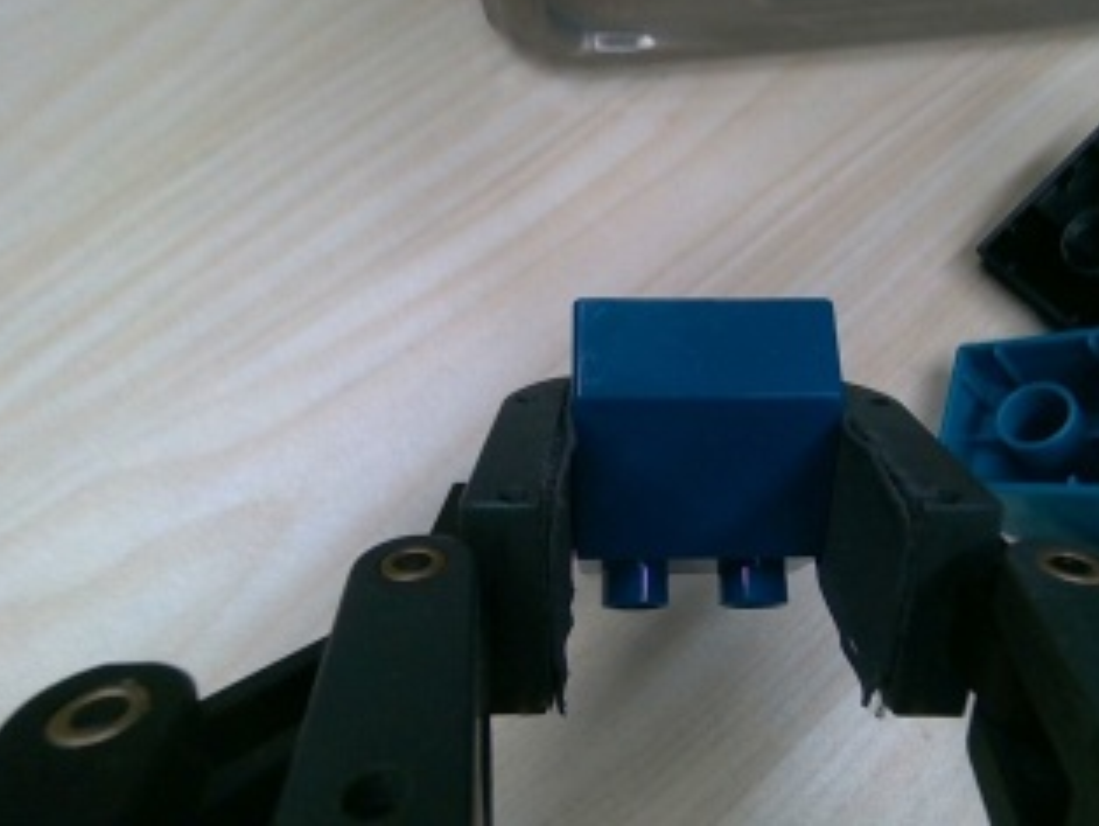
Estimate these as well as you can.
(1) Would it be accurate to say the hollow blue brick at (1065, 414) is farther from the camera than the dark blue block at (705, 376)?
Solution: yes
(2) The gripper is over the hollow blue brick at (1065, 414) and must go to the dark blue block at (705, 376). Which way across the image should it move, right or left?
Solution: left
